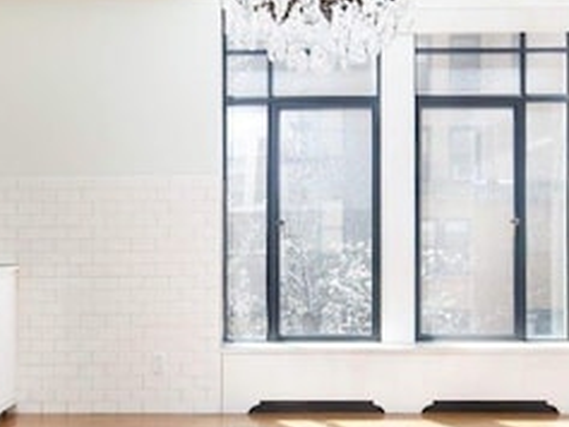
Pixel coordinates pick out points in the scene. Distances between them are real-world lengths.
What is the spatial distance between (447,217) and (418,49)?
1.16m

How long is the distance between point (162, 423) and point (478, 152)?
2776mm

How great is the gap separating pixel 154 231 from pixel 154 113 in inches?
30.7

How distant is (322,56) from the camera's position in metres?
3.30

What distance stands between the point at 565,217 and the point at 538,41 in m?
1.21

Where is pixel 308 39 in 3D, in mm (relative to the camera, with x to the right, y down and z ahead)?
(91, -664, 3202)

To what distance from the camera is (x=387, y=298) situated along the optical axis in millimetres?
5494

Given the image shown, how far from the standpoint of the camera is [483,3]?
558 cm

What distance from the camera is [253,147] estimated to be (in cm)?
568

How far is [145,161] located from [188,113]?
427 millimetres

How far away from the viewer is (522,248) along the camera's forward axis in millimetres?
5636

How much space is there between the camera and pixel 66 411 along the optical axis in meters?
5.33

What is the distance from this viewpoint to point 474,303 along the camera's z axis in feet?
18.5

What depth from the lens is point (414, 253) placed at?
18.1 feet

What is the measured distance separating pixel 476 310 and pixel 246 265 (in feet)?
5.25

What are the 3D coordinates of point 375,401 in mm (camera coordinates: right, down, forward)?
(594, 1234, 5352)

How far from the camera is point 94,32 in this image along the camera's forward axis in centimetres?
551

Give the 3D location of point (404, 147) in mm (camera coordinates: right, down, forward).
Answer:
(800, -435, 5558)
